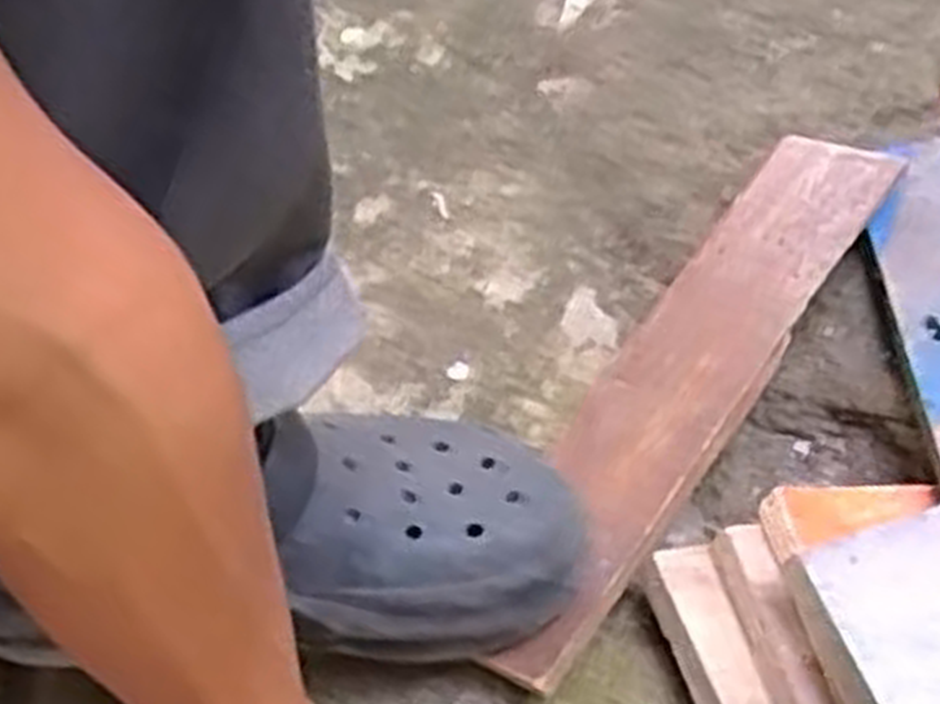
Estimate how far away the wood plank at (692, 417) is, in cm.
65.0
